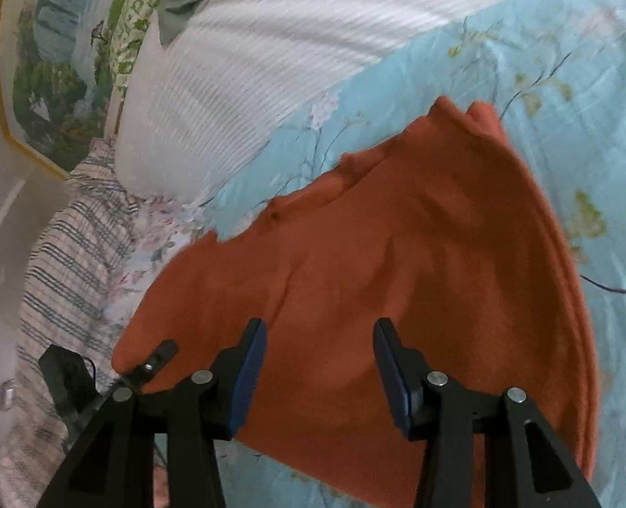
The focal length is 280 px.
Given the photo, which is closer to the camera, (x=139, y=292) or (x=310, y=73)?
(x=310, y=73)

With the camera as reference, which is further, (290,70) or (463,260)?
(290,70)

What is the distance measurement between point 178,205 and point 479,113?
2.532ft

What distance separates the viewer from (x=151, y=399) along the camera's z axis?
0.069 metres

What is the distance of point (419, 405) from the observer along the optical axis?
6.8 cm

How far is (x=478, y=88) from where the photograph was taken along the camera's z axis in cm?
18.6

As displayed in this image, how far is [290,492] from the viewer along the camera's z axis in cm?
16.6

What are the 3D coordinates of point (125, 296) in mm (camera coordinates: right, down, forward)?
(-503, 113, 619)

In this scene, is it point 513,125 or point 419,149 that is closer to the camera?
point 513,125

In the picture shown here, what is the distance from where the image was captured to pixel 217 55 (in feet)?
1.137

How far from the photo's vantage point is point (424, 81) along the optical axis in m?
0.251

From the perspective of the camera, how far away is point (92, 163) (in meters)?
0.709

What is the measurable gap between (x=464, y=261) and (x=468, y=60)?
22.7 cm

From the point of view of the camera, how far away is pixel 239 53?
0.343 m

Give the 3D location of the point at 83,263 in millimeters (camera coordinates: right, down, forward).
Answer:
(-650, 26, 589)

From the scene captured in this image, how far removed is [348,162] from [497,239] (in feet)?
0.622

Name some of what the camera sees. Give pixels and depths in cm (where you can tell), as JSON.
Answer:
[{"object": "garment", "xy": [412, 249]}, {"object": "blue floral sheet", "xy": [594, 113]}, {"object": "white pillow", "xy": [253, 59], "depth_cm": 35.2}]

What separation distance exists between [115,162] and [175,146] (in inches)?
12.87
